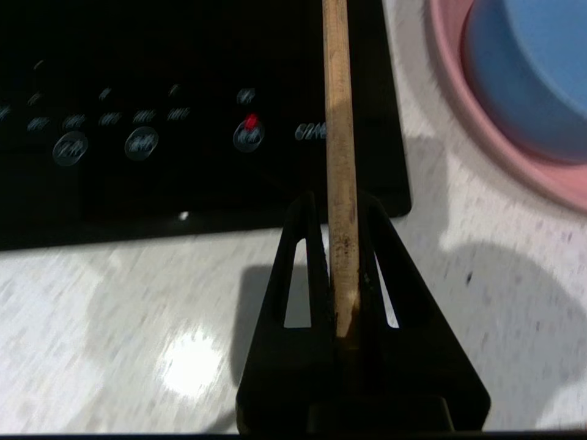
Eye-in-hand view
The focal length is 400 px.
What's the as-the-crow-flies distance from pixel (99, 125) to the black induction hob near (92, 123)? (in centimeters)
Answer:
0.3
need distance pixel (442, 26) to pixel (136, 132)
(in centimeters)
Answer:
14.1
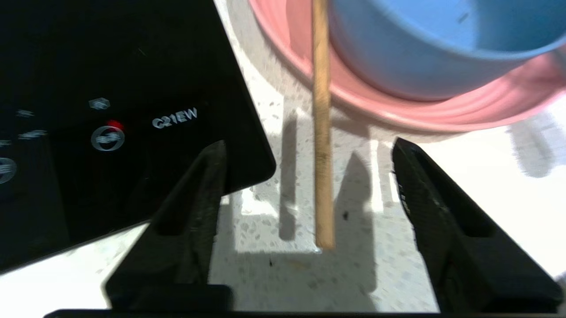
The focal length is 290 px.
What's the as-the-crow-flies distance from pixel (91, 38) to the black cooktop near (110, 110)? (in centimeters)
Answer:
4.1
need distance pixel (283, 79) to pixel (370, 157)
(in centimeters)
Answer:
6.2
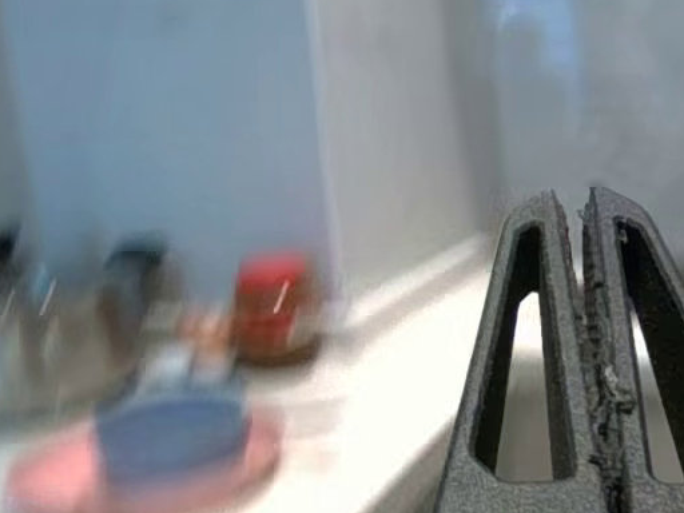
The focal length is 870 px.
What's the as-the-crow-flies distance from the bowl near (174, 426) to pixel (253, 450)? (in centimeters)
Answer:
6.1
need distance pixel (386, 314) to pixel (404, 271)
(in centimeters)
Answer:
10.8
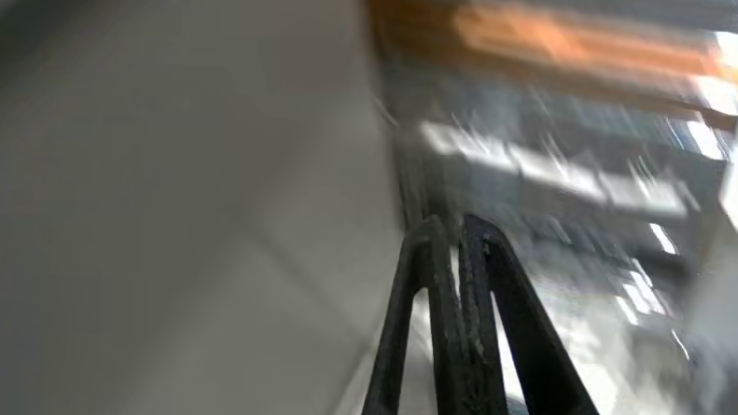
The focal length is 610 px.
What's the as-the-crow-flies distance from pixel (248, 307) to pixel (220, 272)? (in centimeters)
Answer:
3.7
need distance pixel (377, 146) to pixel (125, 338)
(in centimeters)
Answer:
22.0
